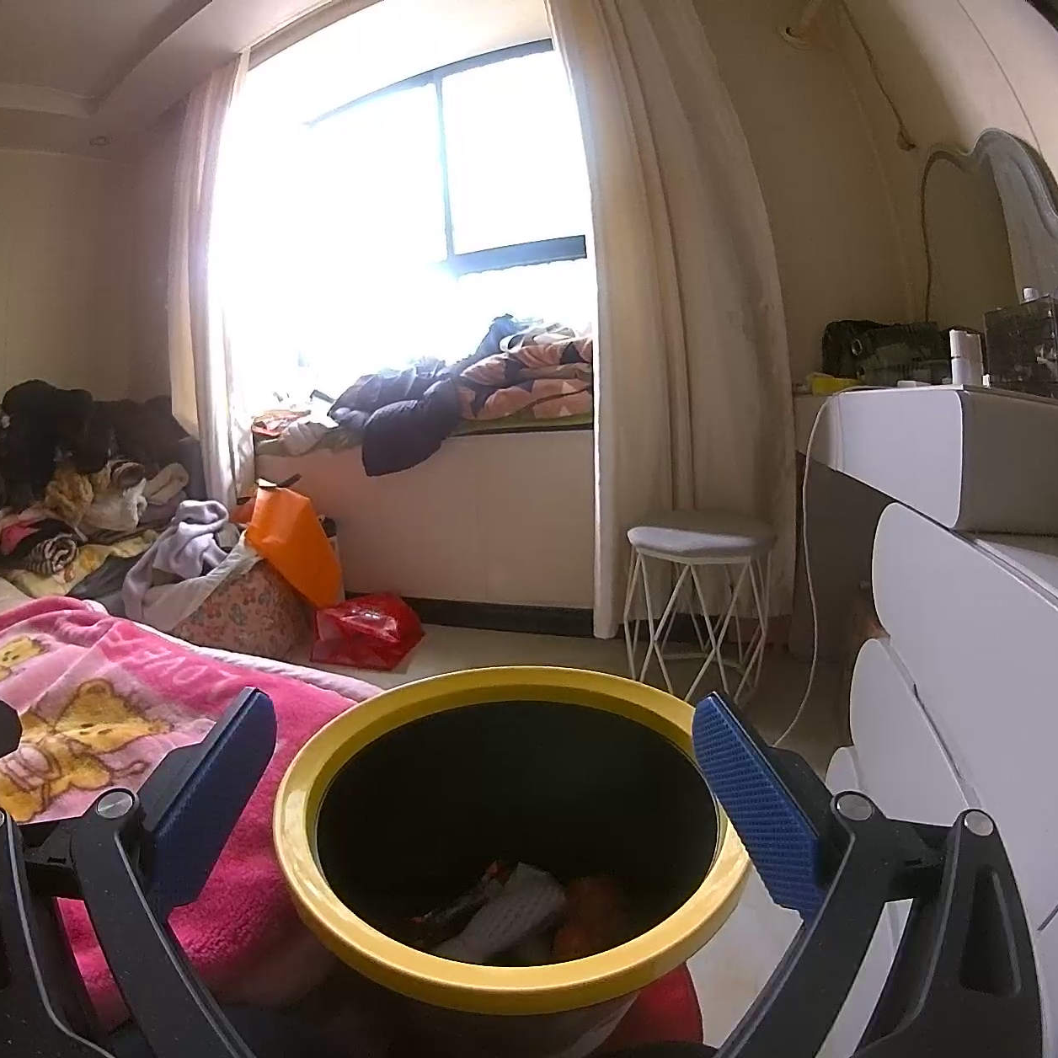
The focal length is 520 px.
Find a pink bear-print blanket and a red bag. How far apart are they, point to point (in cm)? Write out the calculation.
Pink bear-print blanket: pixel (68, 675), depth ≈ 41.3 cm
Red bag: pixel (367, 628), depth ≈ 156.7 cm
Gap across the image ≈ 13.4 cm
Depth gap = 156.7 - 41.3 = 115.4 cm
Distance = sqrt(gap across the image^2 + depth gap^2) = sqrt(13.4^2 + 115.4^2) = 116.2 cm
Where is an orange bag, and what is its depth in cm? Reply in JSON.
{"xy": [296, 531], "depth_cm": 160.1}
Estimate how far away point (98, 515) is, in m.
1.480
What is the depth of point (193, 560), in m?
1.431
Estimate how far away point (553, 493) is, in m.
1.521
